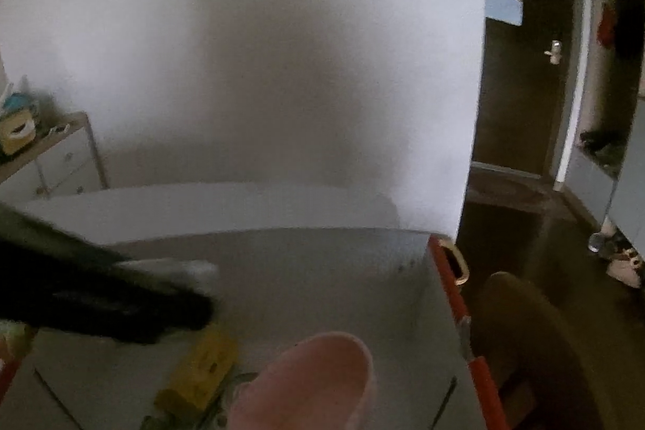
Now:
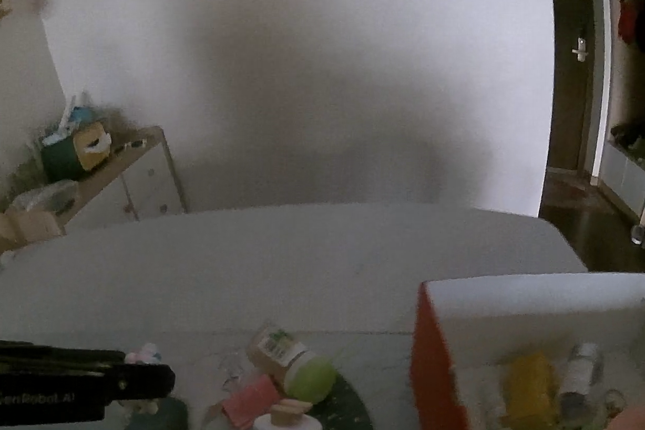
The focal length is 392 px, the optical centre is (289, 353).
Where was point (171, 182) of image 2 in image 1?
[92, 165]
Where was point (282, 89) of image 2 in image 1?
[194, 76]
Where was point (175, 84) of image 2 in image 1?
[100, 72]
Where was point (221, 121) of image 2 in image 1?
[138, 107]
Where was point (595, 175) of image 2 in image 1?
[559, 181]
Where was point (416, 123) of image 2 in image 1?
[326, 109]
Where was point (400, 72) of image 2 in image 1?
[310, 57]
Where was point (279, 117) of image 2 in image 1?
[191, 103]
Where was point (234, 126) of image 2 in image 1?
[150, 112]
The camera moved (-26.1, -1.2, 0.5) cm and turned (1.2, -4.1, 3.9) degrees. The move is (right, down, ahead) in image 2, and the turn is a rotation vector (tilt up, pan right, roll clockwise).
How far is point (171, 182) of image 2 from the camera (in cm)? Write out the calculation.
Match in image 1: (92, 165)
Lens distortion: too large to triangulate
Depth by eye ≈ 124.3 cm
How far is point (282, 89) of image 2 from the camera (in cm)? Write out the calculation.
Match in image 1: (194, 76)
Lens distortion: too large to triangulate
Depth by eye ≈ 100.4 cm
